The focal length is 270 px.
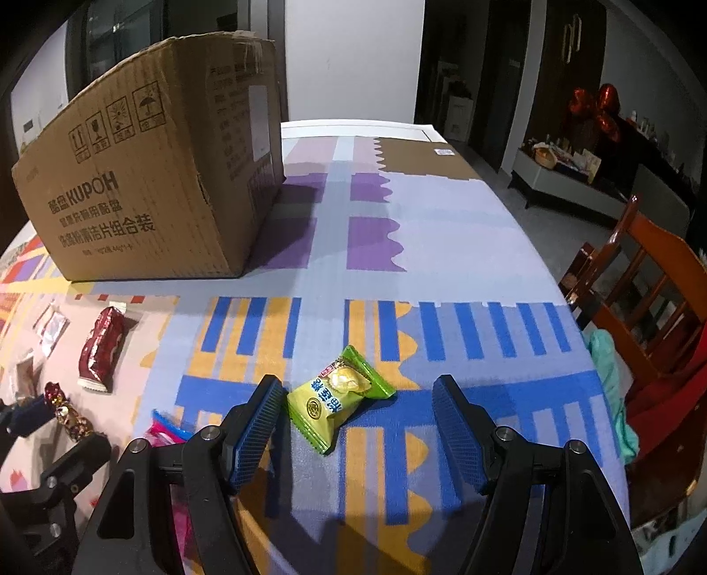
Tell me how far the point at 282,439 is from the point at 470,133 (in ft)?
11.52

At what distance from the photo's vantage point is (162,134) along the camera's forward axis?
0.08 m

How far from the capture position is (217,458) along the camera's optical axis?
6.4 centimetres

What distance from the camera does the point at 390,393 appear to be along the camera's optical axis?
0.11 metres

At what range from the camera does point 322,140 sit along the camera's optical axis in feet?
1.17

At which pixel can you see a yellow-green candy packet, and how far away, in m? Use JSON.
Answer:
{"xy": [338, 398], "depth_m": 0.106}

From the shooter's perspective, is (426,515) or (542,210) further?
(542,210)

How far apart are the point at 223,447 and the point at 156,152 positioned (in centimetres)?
13.0

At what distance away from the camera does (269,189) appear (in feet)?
0.67

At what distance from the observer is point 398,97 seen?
0.96 meters

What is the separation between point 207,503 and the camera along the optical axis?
0.147 ft

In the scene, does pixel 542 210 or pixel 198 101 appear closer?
pixel 198 101

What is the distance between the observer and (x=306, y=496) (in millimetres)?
90

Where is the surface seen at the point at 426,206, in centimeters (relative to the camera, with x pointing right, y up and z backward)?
(6.2, 8.8, -22.7)

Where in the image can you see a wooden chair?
[641, 283]

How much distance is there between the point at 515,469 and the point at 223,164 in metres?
0.18

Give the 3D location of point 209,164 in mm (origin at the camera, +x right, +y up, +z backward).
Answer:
(-72, 68, -106)

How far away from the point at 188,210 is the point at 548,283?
0.24 m

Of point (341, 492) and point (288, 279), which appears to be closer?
point (341, 492)
